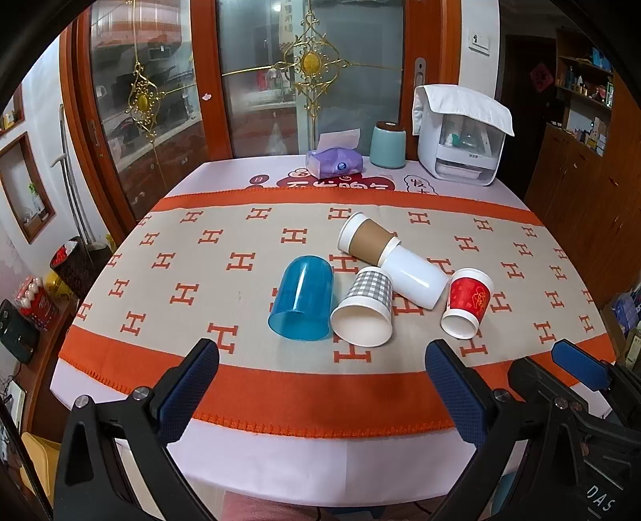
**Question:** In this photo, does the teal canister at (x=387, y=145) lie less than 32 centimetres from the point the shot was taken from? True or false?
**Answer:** False

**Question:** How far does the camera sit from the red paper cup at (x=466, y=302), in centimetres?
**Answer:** Approximately 26.7 centimetres

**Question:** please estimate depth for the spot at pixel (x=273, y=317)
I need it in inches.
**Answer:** Approximately 10.8 inches

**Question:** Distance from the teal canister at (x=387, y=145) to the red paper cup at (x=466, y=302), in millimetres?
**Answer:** Approximately 541 millimetres

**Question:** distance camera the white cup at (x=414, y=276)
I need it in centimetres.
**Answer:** Approximately 31.2 centimetres

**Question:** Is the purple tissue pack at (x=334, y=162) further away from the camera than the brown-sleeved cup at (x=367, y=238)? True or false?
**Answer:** True

